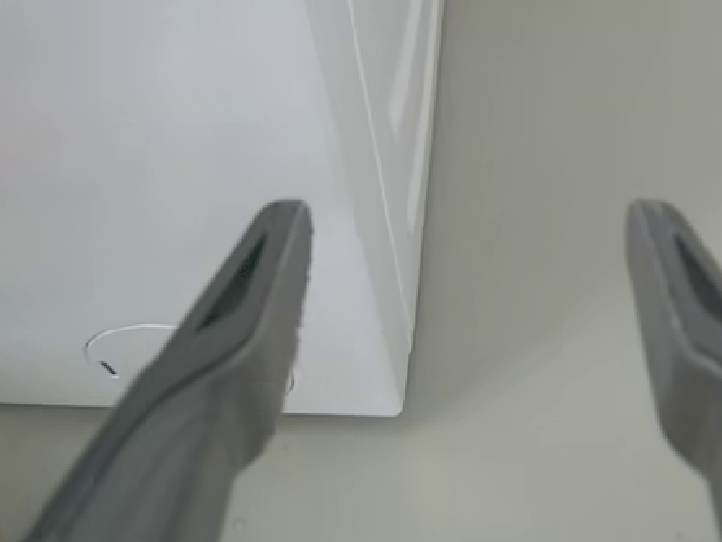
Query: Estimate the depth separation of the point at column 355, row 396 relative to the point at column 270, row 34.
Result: ~8.9 inches.
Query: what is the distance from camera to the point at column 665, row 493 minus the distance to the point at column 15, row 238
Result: ~4.1 inches.
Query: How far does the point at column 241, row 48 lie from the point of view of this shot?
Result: ~10.2 inches.
